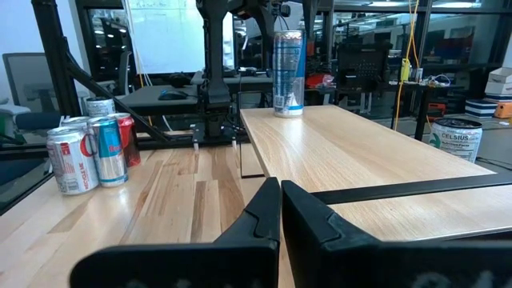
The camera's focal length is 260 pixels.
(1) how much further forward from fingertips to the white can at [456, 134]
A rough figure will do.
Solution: About 23 cm.
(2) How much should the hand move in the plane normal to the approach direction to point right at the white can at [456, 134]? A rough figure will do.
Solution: 25 cm to the right, 5 cm down.
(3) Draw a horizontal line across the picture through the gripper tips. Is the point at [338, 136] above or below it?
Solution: Above.
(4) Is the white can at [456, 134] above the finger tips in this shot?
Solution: Yes.
